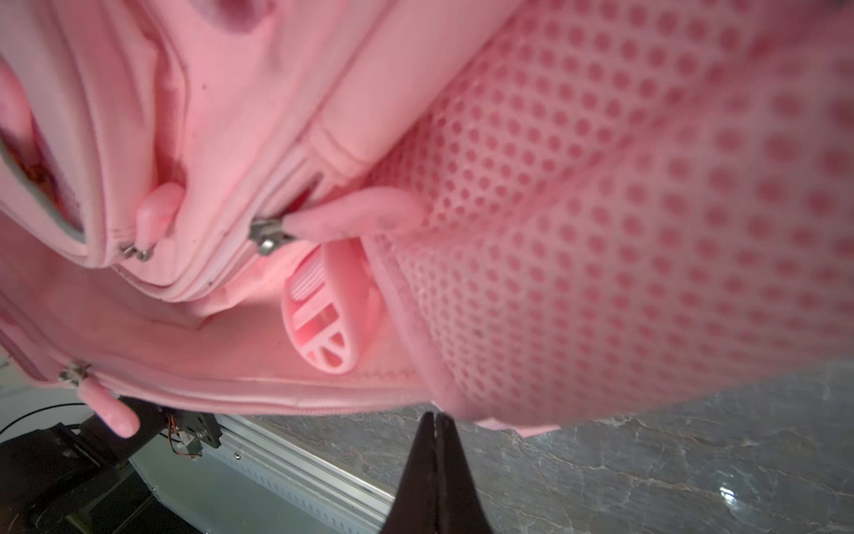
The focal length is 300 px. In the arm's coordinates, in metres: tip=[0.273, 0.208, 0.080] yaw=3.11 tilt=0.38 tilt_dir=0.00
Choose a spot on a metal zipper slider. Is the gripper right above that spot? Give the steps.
Metal zipper slider: pixel (268, 234)
Where the gripper would land: (486, 301)
Error right in the image ≈ -0.040 m
Error up in the image ≈ 0.060 m
Image right, in the arm's axes = (cos(yaw), sin(yaw)) = (cos(3.11), sin(3.11)) = (-1.000, 0.032)
Image up, in the arm's axes = (-sin(yaw), cos(yaw)) = (-0.032, -1.000)
Move = error right × image right + error up × image up = -0.040 × (-1.000, 0.032) + 0.060 × (-0.032, -1.000) = (0.038, -0.061) m
Goal = tip + move = (0.273, 0.208) + (0.038, -0.061) = (0.311, 0.147) m
Distance to move = √(0.038² + (-0.061)²) = 0.072 m
Lined up (within 0.02 m)? 0.072 ≥ 0.02, so no
